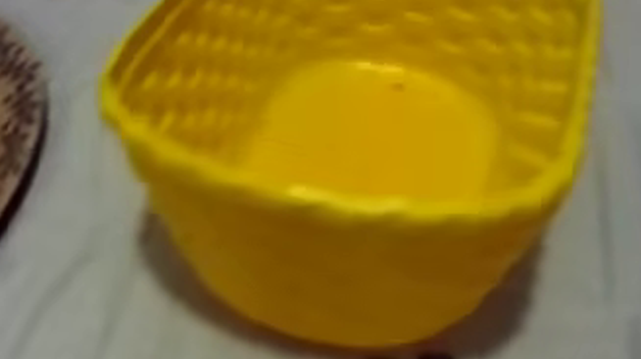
Prompt: From where this photo was taken, how far away is the yellow lattice-walled plastic basket located at (344, 261)? Report lengths in cm.
Response: The yellow lattice-walled plastic basket located at (344, 261) lies at roughly 26 centimeters from the camera.

Prompt: What's the distance from my viewpoint to the surface at (49, 224)? Report lengths in cm.
Response: The camera is separated from the surface at (49, 224) by 36 centimeters.

Prompt: Guess how far the surface at (567, 81) is from the lens. Report lengths in cm.
Response: The surface at (567, 81) sits 34 centimeters from the camera.

Prompt: The surface at (624, 59) — depth? Report lengths in cm.
Response: The depth of the surface at (624, 59) is 47 centimeters.

Prompt: Give me the range from the camera to the surface at (296, 297). Report lengths in cm.
Response: From the viewpoint of this photo, the surface at (296, 297) is 28 centimeters away.

Prompt: Does the surface at (251, 157) sit beyond the 31 centimeters mark from the camera? Yes or no?
Response: Yes

